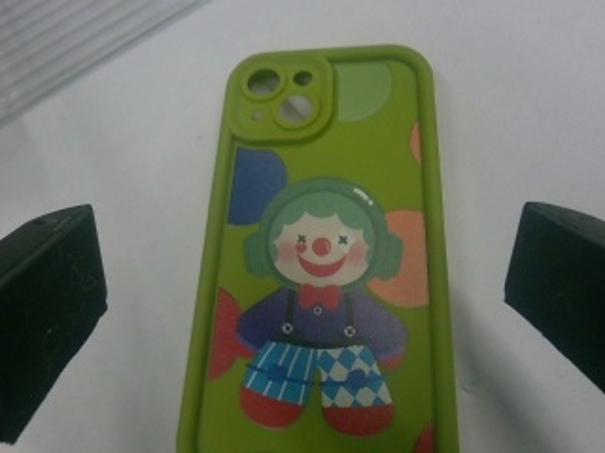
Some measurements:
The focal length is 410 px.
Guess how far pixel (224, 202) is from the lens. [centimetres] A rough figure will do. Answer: About 14cm from the camera.
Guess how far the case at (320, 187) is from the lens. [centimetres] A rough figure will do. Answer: About 14cm from the camera.
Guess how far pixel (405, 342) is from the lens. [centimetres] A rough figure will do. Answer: About 12cm from the camera.
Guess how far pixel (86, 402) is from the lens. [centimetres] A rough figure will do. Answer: About 13cm from the camera.
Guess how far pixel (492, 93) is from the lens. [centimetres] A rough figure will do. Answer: About 16cm from the camera.
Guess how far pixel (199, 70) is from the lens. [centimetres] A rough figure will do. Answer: About 18cm from the camera.
